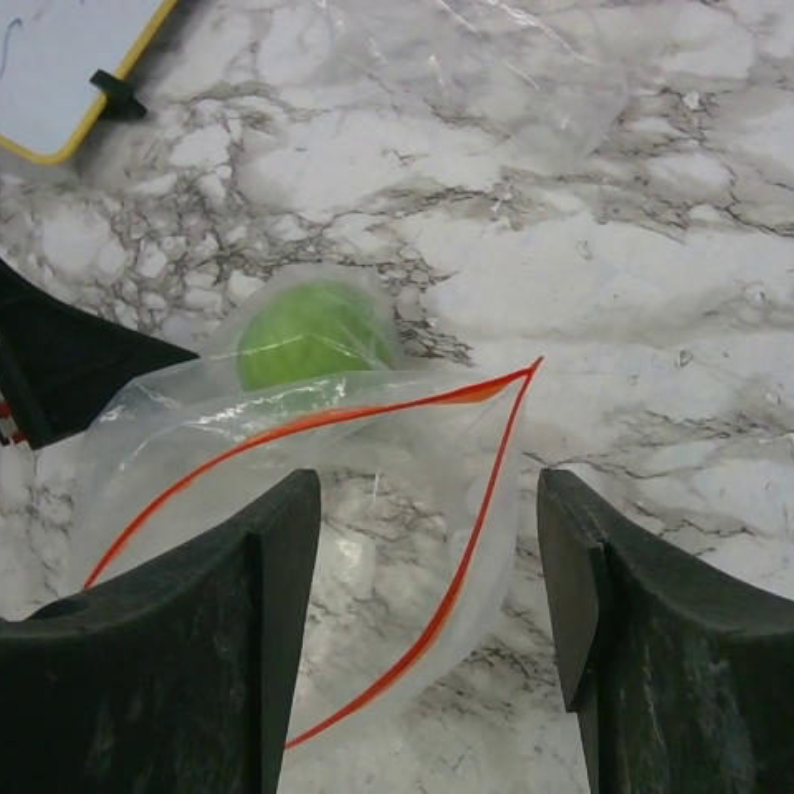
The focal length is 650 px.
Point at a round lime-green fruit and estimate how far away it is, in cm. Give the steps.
Location: (320, 330)
Edges: (240, 343), (384, 318)
Size in pixels = sqrt((384 - 240)**2 + (343 - 318)**2) = 146 px
Physical size ~ 6.9 cm
Distance from the camera = focal length * physical size / size in pixels = 650 * 6.9 / 146 = 30.7 cm
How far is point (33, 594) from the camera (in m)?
0.379
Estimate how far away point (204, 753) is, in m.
0.078
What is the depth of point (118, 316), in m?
0.440
